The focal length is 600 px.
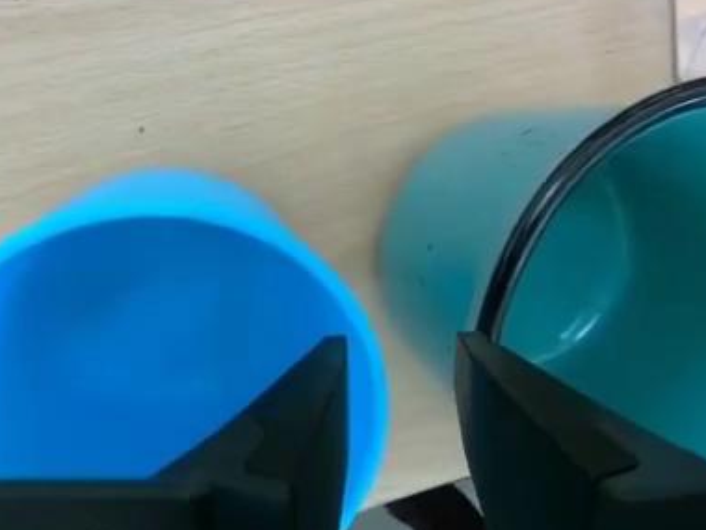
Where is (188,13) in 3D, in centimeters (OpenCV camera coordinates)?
(-4.8, -7.4, 17.5)

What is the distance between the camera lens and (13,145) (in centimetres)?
17.1

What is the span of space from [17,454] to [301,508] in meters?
0.084

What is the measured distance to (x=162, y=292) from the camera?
155 mm

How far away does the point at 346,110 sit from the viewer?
19.3 cm

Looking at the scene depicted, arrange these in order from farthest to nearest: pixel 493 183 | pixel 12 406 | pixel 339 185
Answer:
1. pixel 339 185
2. pixel 493 183
3. pixel 12 406

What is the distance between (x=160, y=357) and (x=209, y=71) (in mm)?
86

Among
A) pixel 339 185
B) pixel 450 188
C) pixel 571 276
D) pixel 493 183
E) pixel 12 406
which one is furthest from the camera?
pixel 571 276

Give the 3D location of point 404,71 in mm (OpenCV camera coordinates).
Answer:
(17, -63, 195)

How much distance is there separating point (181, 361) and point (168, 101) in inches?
3.07

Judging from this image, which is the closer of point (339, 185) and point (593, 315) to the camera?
point (339, 185)

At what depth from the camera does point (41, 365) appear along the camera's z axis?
132 mm

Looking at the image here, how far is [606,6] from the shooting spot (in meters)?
0.208

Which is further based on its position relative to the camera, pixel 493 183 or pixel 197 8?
pixel 197 8

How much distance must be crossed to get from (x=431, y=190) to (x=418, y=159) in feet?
0.103

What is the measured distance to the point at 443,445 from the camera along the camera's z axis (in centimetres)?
23.4

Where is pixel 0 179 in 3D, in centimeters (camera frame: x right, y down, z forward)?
(-10.2, -2.5, 17.2)

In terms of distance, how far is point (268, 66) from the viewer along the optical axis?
0.184m

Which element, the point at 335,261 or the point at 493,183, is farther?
the point at 335,261

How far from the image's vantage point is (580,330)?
0.222 m

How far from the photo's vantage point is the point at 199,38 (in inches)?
6.96

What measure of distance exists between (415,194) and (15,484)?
16.1 cm

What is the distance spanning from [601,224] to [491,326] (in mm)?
123
